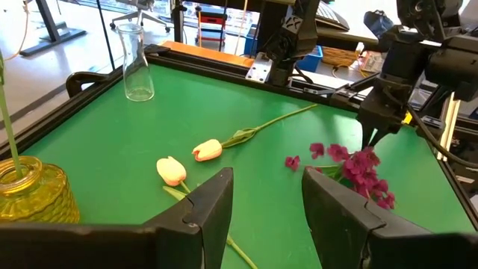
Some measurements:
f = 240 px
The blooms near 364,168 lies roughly 0.31 meters from the fingertips.
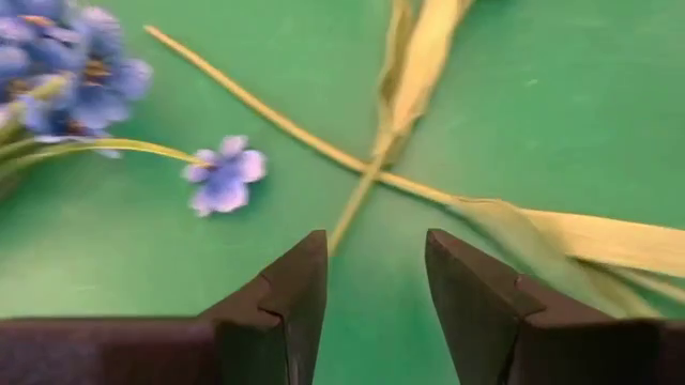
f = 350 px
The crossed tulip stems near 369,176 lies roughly 0.04 meters from the fingertips.
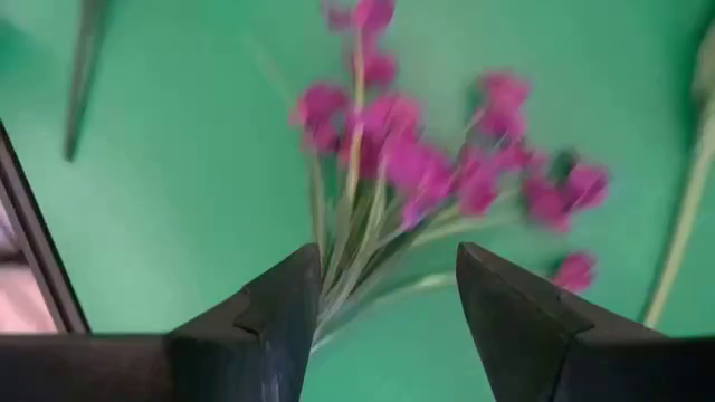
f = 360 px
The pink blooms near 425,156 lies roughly 0.10 meters from the fingertips.
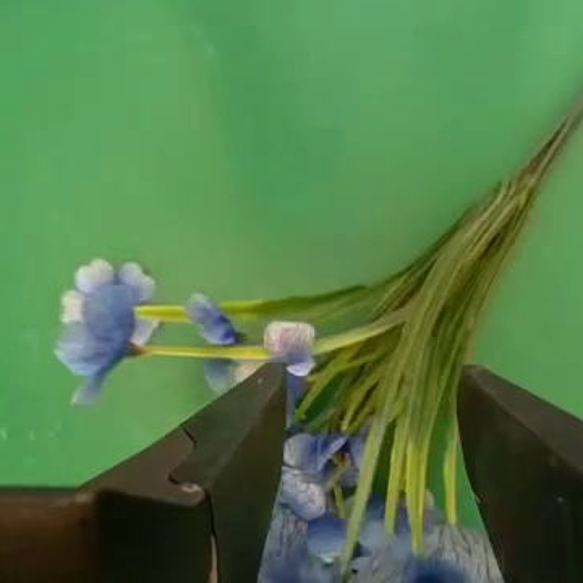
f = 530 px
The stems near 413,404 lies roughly 0.09 meters from the fingertips.
